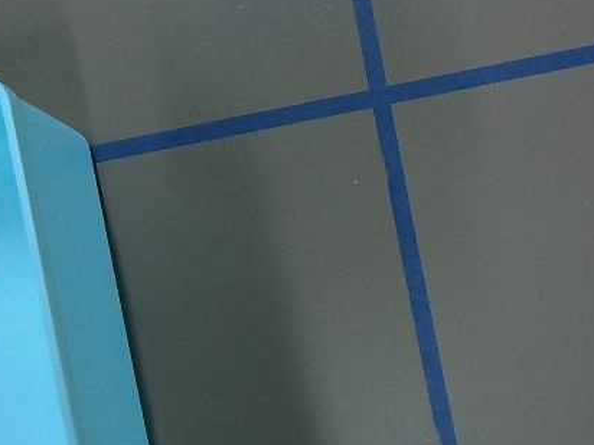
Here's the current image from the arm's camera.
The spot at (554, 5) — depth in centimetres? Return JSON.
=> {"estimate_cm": 35.9}
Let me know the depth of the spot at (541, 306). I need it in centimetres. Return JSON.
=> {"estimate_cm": 36.3}
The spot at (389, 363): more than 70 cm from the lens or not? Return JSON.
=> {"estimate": false}
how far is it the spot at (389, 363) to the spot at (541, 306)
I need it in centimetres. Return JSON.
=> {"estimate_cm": 8.9}
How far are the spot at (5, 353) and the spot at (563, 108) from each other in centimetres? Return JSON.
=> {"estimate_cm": 34.1}
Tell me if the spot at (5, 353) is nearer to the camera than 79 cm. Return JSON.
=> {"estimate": true}
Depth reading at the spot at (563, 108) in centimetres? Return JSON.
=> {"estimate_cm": 36.0}
